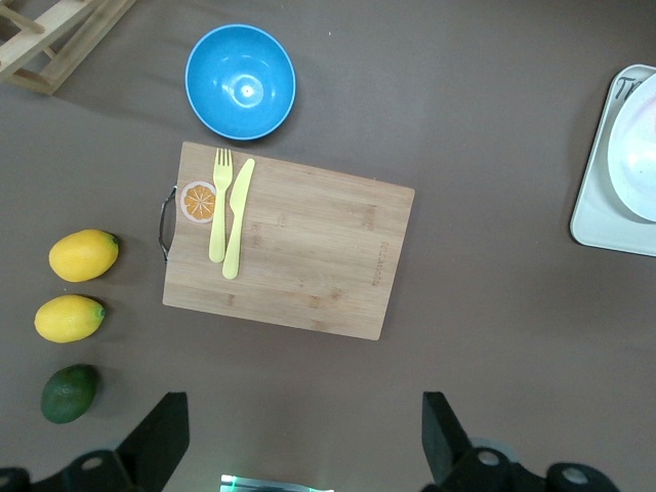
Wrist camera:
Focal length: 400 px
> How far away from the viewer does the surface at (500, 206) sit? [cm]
Roughly 60.1cm
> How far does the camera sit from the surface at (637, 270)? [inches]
Roughly 25.1in
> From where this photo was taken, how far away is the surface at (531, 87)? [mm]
Roughly 568mm
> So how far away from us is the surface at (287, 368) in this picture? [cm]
Roughly 62.9cm
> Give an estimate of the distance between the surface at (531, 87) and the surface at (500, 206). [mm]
Roughly 174mm
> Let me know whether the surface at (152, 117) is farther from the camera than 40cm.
Yes
